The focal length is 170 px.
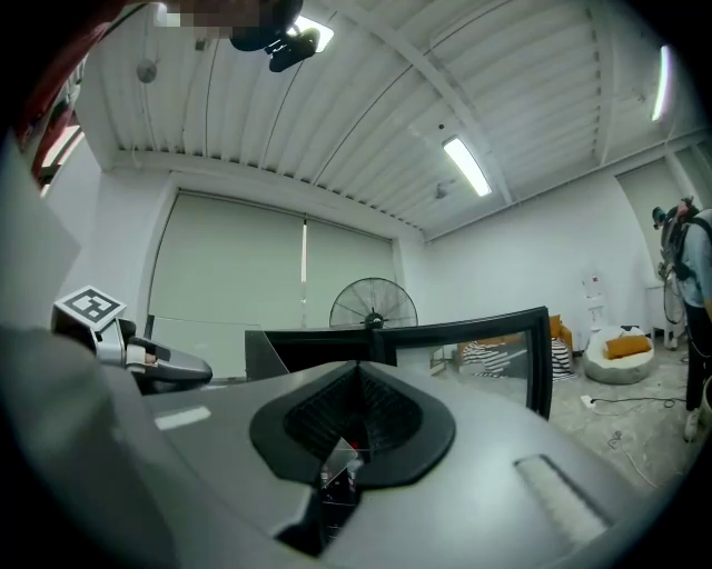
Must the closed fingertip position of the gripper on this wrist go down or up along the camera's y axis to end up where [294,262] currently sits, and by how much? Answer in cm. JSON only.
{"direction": "up", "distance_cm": 27.1}

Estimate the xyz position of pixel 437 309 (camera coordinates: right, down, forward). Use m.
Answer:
(1.585, 0.595, 3.169)

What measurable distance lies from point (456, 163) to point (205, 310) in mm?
2951

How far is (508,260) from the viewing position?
7.236 feet

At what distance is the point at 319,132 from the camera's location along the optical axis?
53.18 inches

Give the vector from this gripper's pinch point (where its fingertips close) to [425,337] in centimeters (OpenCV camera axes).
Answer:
(12.8, 5.1, 17.8)

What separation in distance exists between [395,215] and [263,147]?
7.549 feet

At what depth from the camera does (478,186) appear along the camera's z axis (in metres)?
1.61

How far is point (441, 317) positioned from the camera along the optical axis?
309.5cm

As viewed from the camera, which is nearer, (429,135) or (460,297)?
(429,135)

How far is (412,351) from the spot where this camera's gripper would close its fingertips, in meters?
0.24

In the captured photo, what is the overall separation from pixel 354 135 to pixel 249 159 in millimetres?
1250

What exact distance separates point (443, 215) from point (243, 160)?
329.3cm

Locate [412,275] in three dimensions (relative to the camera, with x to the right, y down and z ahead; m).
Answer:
(0.983, -0.094, 3.021)

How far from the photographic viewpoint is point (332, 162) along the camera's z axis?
5.756 ft

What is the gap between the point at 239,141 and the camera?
1.26 meters

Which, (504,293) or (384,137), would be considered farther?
(504,293)

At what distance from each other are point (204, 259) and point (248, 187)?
99.3 cm

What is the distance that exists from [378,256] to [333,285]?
1.07 metres

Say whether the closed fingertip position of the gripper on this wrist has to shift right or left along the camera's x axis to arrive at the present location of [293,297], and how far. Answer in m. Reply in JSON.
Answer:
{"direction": "left", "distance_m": 0.787}

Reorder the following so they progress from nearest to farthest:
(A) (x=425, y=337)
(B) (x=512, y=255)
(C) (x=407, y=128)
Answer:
(A) (x=425, y=337)
(C) (x=407, y=128)
(B) (x=512, y=255)

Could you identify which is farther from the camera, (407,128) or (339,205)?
(339,205)

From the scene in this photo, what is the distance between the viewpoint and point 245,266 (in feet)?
5.47

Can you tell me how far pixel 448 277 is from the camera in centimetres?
305.7

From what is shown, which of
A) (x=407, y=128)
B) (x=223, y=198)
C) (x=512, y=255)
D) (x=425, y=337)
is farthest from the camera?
(x=512, y=255)

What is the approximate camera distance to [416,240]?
3353mm

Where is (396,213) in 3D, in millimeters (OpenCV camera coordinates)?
(676, -1198, 2871)
